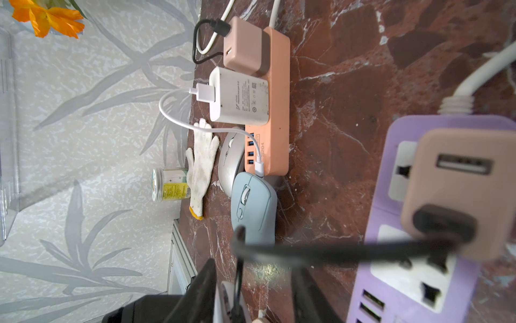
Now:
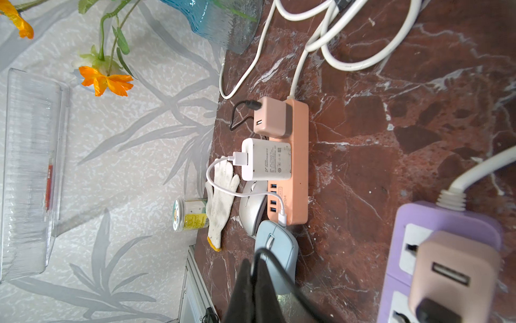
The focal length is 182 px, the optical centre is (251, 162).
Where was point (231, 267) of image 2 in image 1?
[213, 234]
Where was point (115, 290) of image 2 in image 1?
[96, 265]
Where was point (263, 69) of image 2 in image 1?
[241, 8]
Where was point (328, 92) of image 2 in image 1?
[312, 16]
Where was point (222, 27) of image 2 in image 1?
out of view
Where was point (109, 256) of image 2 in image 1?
[85, 231]
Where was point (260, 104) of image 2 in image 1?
[229, 27]
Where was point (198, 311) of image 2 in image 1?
[184, 282]
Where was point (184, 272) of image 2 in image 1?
[170, 246]
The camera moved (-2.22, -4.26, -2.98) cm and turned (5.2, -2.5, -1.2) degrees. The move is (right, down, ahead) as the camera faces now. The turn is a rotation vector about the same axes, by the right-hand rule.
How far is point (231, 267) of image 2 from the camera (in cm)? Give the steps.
Same point in image 1: (213, 234)
Lens distortion: small, but non-square pixels can throw off triangulation
Estimated depth ≈ 39.9 cm
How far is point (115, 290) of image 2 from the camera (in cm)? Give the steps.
Same point in image 1: (96, 265)
Lens distortion: small, but non-square pixels can throw off triangulation
Estimated depth ≈ 54.9 cm
